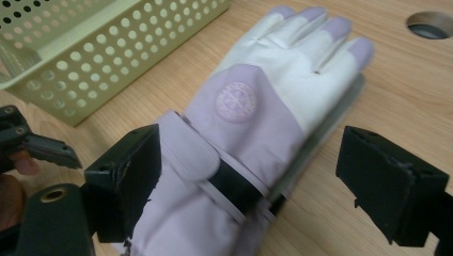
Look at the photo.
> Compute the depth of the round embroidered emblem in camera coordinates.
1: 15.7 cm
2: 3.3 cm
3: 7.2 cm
1
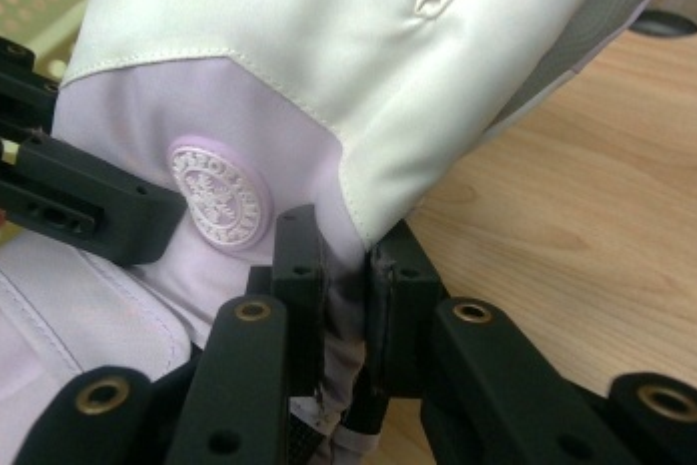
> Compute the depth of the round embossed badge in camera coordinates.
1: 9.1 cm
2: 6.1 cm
1
